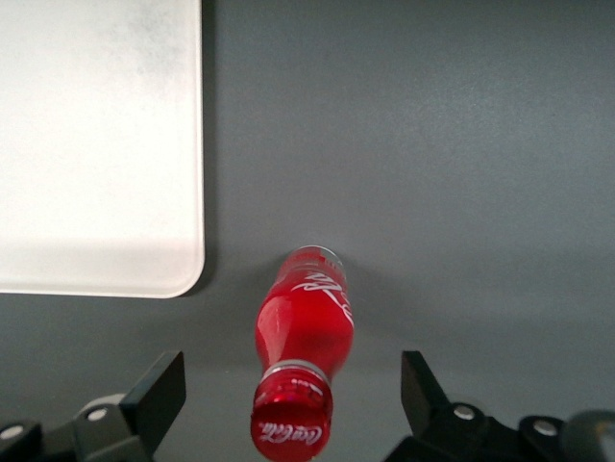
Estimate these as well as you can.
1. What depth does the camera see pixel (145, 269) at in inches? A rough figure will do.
12 in.
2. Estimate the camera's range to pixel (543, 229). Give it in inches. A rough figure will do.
11 in.
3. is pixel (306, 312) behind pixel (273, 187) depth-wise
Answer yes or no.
No.
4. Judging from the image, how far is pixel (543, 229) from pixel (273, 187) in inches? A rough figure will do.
9 in.
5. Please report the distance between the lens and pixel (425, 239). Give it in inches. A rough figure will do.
12 in.
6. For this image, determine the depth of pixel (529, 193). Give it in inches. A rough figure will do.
11 in.
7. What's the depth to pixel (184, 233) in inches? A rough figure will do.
12 in.
